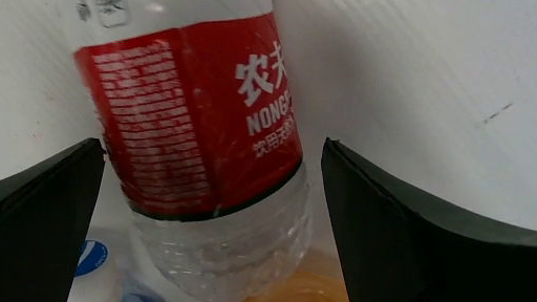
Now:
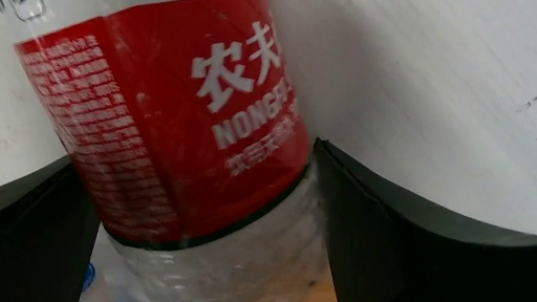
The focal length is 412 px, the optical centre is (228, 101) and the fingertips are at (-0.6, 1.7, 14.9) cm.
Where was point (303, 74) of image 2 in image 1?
[296, 86]
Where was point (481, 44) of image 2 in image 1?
[445, 69]
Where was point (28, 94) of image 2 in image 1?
[60, 95]
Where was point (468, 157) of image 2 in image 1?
[434, 163]
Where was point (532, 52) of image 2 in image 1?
[487, 78]
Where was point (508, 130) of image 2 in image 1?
[468, 143]
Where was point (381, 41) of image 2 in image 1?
[361, 63]
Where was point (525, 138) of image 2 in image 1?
[484, 150]
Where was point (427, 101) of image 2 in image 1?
[398, 113]
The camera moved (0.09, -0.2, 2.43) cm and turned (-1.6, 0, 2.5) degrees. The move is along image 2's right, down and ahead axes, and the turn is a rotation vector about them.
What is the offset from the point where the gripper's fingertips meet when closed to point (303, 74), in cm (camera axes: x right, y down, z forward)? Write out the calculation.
Same point in image 1: (296, 86)
Lens distortion: small
Without the rotation = (296, 86) rotated by (1.6, 0, -2.5) degrees = (295, 72)
Disparity in x = 295 - 303 = -8 px, too small to triangulate
Depth ≈ 14.0 cm
Right of the camera = (x - centre x) · depth / focal length = (303 - 228) · 14.0 / 412 = 2.5 cm
Down from the camera = (y - centre y) · depth / focal length = (74 - 101) · 14.0 / 412 = -0.9 cm
Offset = (right, down, depth) - fingertips = (2.5, -0.9, 14.0) - (-0.6, 1.7, 14.9) = (3.1, -2.6, -0.9) cm
If I closed now, would that point be between the fingertips? no
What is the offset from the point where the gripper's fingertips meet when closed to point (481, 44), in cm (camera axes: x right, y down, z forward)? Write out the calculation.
Same point in image 1: (445, 69)
Lens distortion: small
Without the rotation = (445, 69) rotated by (1.6, 0, -2.5) degrees = (444, 48)
Disparity in x = 444 - 481 = -37 px
Pixels from centre = 444 - 228 = 216 px
Depth = (focal length · move right - pixels from centre · move ahead) / disparity = (412 · 0.09 - 216 · 2.43) / (-37) = (37.08 - 524.88) / (-37) = -487.8 / (-37) = 13.2 cm
Right of the camera = (x - centre x) · depth / focal length = (481 - 228) · 13.2 / 412 = 8.1 cm
Down from the camera = (y - centre y) · depth / focal length = (44 - 101) · 13.2 / 412 = -1.8 cm
Offset = (right, down, depth) - fingertips = (8.1, -1.8, 13.2) - (-0.6, 1.7, 14.9) = (8.7, -3.5, -1.7) cm
If I closed now, would that point be between the fingertips? no
